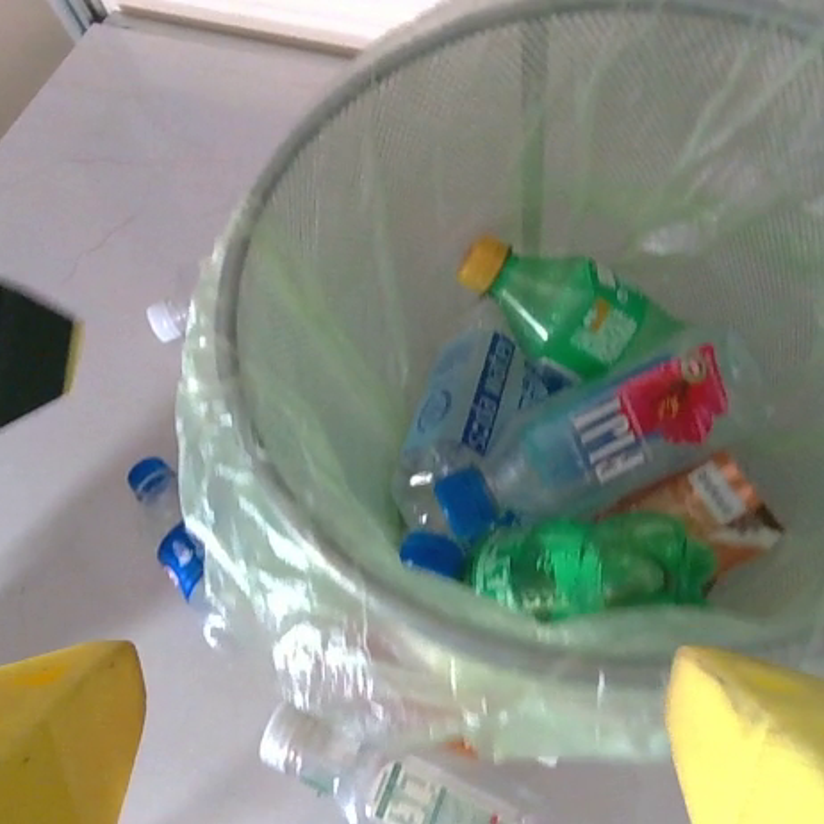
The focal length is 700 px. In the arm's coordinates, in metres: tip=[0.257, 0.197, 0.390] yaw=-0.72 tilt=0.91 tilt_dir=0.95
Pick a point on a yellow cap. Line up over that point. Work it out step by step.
Yellow cap: pixel (480, 268)
Where the gripper would land: (452, 713)
Offset right in the image ≈ 0.014 m
Offset up in the image ≈ 0.221 m
Image right, in the arm's axes = (cos(yaw), sin(yaw)) = (cos(-0.72), sin(-0.72)) = (0.752, -0.659)
Image up, in the arm's axes = (-sin(yaw), cos(yaw)) = (0.659, 0.752)
Move = offset right × image right + offset up × image up = 0.014 × (0.752, -0.659) + 0.221 × (0.659, 0.752) = (0.156, 0.157) m
Target = tip + move = (0.257, 0.197) + (0.156, 0.157) = (0.413, 0.354) m
Distance to move = √(0.156² + 0.157²) = 0.221 m
Lined up before the move (within 0.02 m)? 0.221 ≥ 0.02, so no
